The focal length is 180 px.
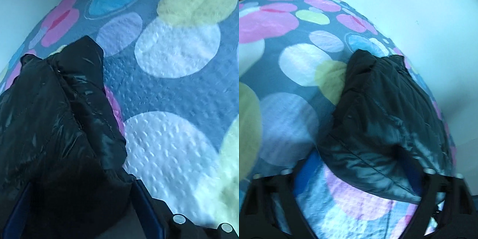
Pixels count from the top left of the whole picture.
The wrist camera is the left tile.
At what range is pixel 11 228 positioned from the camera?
0.187ft

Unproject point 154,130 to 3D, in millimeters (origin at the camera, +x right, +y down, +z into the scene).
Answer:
(26, 7, 127)

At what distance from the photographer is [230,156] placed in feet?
0.292

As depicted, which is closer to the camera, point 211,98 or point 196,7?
point 211,98

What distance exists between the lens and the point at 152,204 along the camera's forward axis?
8.2cm

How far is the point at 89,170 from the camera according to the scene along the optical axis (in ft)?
0.301

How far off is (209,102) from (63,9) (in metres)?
0.440

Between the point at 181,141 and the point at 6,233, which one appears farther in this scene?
the point at 181,141

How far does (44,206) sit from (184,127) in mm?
102

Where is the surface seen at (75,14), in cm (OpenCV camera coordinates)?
(-7.9, -22.5, 32.1)

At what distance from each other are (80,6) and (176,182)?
0.381m

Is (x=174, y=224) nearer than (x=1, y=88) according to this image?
Yes

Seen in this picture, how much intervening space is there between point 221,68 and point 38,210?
0.157 meters

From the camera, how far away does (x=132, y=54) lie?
0.174 m

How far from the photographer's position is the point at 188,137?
0.359 feet

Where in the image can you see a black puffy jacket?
(36, 142)

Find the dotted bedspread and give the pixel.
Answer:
(181, 154)

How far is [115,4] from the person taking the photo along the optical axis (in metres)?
0.243

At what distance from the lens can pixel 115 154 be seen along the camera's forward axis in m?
0.111
